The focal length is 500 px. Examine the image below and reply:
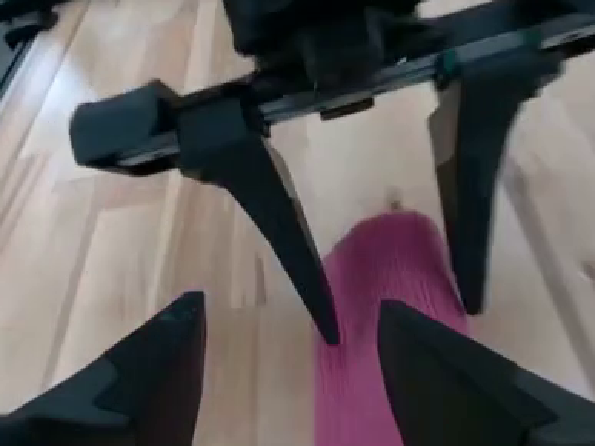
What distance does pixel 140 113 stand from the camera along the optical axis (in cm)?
15.2

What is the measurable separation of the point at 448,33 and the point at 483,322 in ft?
0.361

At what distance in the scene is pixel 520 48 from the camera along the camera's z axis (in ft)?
0.512

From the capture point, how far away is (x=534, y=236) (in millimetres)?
224

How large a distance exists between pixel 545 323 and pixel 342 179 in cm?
11.8

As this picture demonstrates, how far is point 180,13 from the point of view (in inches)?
17.42

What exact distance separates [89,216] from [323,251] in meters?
0.149

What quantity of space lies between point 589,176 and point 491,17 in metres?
0.112

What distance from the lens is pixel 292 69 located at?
16.2cm

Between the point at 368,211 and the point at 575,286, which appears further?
the point at 368,211

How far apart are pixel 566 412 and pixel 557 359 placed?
140 millimetres

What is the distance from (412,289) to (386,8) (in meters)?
0.092

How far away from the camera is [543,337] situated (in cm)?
19.5

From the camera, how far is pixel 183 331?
82mm

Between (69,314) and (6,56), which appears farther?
(6,56)

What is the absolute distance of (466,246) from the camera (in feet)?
0.532

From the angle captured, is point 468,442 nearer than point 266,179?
Yes

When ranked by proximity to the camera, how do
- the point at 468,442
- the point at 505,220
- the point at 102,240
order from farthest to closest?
the point at 102,240 > the point at 505,220 > the point at 468,442

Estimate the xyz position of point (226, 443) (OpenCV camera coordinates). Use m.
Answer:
(-0.028, 0.086, 0.190)

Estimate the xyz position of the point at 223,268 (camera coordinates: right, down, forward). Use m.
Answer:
(-0.037, 0.023, 0.247)

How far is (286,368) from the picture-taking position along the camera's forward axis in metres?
0.206

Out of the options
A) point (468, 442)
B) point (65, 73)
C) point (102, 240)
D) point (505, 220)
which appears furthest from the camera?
point (65, 73)

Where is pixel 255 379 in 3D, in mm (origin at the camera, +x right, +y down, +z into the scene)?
(-18, 65, 206)
